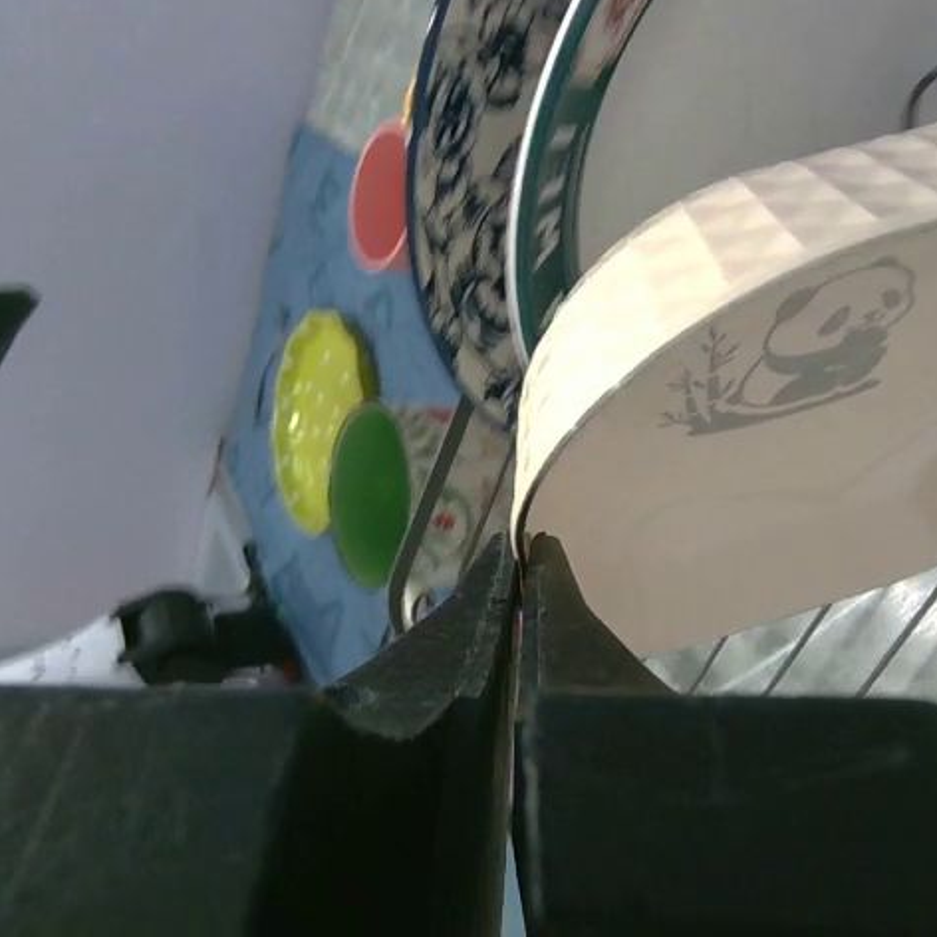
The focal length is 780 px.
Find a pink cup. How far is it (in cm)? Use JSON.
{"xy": [376, 197], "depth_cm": 45.4}
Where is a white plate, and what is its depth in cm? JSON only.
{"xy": [862, 352], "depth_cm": 15.7}
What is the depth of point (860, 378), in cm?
16.3
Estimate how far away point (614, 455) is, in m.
0.151
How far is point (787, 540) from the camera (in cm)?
19.2
